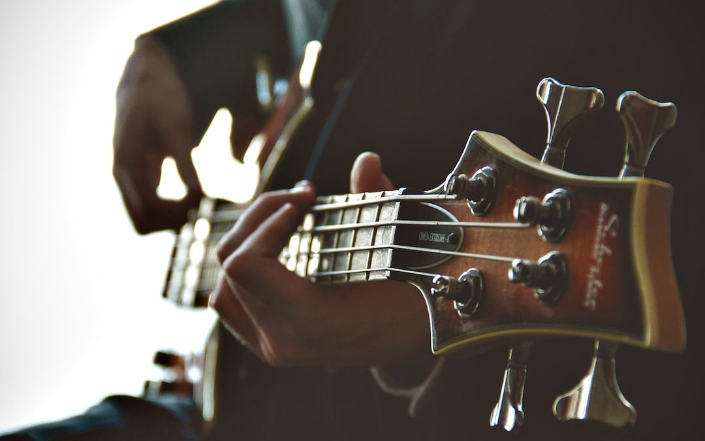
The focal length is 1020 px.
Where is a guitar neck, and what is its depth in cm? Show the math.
Position in the image: (307, 250)
Opposite edges: (172, 261), (394, 229)
Size in pixels = sqrt((394 - 172)^2 + (261 - 229)^2) = 224 px
Actual size ≈ 13.1 cm
Distance from the camera = focal length * actual size / size in pixels = 1020 * 13.1 / 224 = 59.7 cm
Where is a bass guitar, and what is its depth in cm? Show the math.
Position in the image: (514, 251)
Opposite edges: (196, 227), (672, 265)
Size in pixels = sqrt((672 - 196)^2 + (265 - 227)^2) = 478 px
Actual size ≈ 19.5 cm
Distance from the camera = focal length * actual size / size in pixels = 1020 * 19.5 / 478 = 41.6 cm
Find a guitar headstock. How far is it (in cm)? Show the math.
Position in the image: (555, 256)
Opposite edges: (418, 228), (674, 277)
Size in pixels = sqrt((674 - 418)^2 + (277 - 228)^2) = 261 px
Actual size ≈ 10.1 cm
Distance from the camera = focal length * actual size / size in pixels = 1020 * 10.1 / 261 = 39.5 cm
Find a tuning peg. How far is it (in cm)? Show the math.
Position in the image: (564, 114)
Opposite edges: (549, 163), (573, 86)
Size in pixels = sqrt((573 - 549)^2 + (163 - 86)^2) = 81 px
Actual size ≈ 3.3 cm
Distance from the camera = focal length * actual size / size in pixels = 1020 * 3.3 / 81 = 41.6 cm
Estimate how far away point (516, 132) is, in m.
0.53
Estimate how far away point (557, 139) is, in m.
0.42
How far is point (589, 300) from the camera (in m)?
0.38
